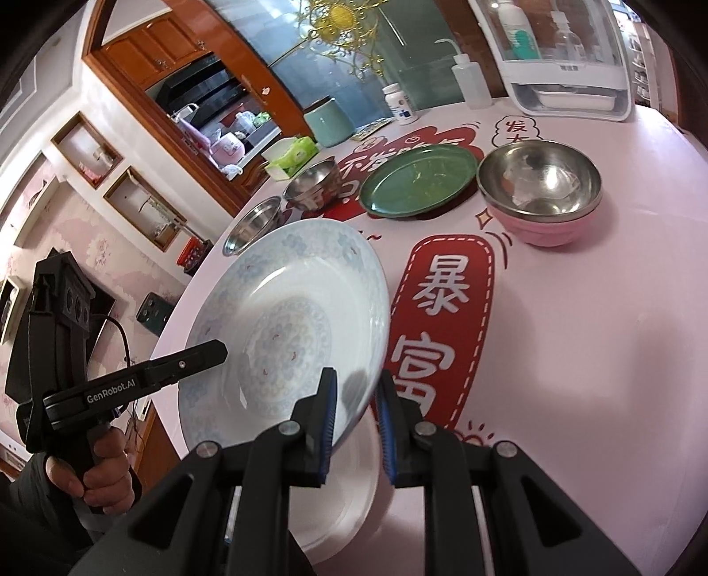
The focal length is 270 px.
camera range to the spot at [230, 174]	130.7 centimetres
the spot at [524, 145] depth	19.7 centimetres
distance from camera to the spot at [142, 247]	133.7 centimetres
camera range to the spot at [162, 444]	117.3 centimetres
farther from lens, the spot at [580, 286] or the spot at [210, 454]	the spot at [580, 286]
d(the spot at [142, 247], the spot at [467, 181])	187.2 centimetres
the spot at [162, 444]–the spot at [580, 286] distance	190.6 centimetres
